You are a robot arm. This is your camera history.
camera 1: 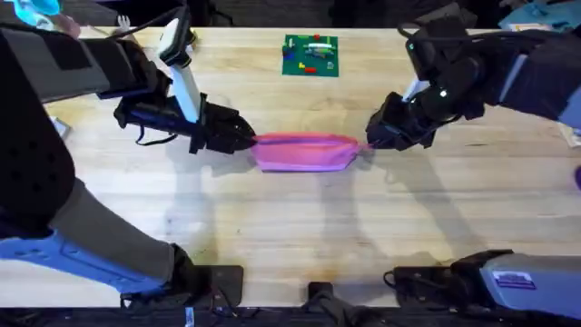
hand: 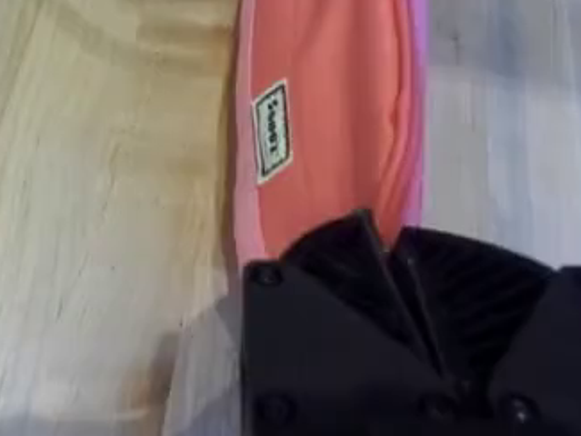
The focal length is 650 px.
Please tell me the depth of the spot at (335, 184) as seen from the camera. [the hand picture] 0.212 m.
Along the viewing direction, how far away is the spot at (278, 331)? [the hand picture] 0.132 m.
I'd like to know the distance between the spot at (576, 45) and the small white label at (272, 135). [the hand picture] 0.239 m.
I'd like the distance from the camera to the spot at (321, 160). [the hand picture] 0.218 m.
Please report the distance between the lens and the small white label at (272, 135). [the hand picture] 0.232 m.
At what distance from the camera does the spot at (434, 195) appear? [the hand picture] 0.317 m.
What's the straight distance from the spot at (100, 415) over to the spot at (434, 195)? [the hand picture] 0.180 m.
